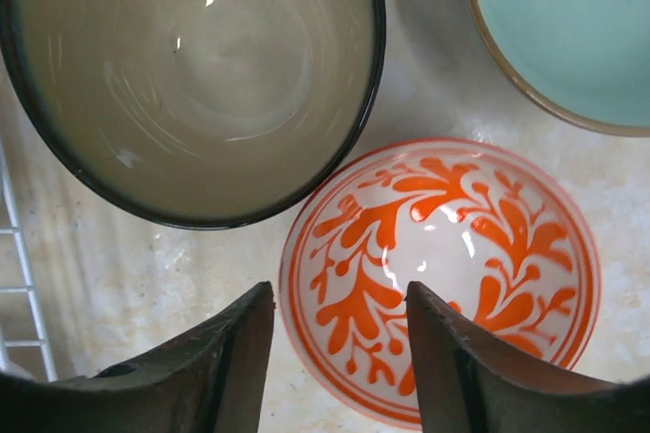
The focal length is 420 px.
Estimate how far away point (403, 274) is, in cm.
19.3
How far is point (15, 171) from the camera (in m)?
0.212
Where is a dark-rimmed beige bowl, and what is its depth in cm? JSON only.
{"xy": [197, 99], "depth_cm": 18.6}
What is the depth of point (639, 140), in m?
0.189
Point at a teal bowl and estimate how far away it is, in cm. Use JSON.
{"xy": [636, 67], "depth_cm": 15.4}
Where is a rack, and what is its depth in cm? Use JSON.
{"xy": [39, 343], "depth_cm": 20.8}
